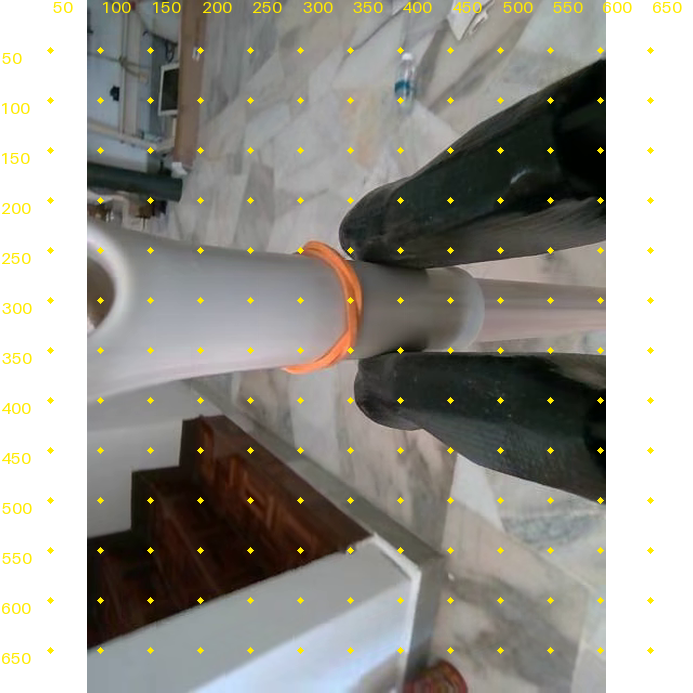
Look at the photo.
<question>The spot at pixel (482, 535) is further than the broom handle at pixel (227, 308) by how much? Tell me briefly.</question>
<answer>86.8 cm, approximately.</answer>
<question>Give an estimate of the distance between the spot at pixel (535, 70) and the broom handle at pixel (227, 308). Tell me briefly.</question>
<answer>Roughly 99.5 cm in a straight line.</answer>
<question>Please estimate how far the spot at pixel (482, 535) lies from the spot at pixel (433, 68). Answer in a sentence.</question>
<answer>The distance is about 104.1 cm.</answer>
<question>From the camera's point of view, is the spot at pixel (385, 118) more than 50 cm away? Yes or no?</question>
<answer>yes</answer>
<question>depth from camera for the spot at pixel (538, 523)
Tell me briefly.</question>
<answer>Roughly 84.4 cm.</answer>
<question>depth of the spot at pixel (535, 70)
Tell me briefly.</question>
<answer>Somewhere near 83.2 cm.</answer>
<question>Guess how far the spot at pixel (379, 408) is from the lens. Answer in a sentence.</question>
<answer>I'd estimate 8.6 cm.</answer>
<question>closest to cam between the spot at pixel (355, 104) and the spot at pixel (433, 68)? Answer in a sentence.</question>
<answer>The spot at pixel (433, 68) is in front.</answer>
